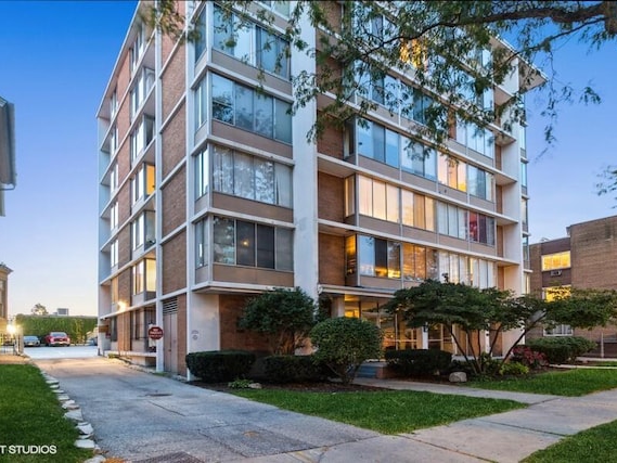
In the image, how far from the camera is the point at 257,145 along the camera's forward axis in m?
19.5

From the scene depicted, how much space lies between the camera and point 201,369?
54.2ft

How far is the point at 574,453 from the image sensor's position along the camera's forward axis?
7137 millimetres

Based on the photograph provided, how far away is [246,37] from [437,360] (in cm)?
1382

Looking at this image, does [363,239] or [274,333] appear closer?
[274,333]

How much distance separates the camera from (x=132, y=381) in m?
17.5

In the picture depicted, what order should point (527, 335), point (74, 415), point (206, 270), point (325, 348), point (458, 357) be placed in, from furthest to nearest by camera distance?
point (527, 335) → point (458, 357) → point (206, 270) → point (325, 348) → point (74, 415)

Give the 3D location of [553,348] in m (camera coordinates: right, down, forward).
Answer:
(10.96, 5.24, 23.36)

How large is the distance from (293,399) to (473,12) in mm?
8829

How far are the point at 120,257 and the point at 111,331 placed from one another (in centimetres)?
594

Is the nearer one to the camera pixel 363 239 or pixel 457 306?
pixel 457 306

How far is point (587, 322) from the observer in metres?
18.1

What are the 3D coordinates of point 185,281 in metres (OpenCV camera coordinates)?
(-4.53, 1.85, 19.36)

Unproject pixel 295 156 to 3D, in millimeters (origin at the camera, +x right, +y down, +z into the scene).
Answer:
(-511, -2934, 20502)

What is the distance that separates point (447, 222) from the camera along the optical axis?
2707 cm

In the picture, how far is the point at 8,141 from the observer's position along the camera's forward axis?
83.7ft

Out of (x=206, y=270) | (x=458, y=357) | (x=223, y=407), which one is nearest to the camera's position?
(x=223, y=407)

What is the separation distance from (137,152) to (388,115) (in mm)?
13462

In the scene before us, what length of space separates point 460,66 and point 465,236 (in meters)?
19.5

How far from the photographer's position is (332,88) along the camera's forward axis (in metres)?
10.4

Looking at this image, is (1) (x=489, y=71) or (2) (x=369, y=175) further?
(2) (x=369, y=175)

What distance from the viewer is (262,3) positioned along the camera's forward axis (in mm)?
20037

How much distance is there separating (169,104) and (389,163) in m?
10.0
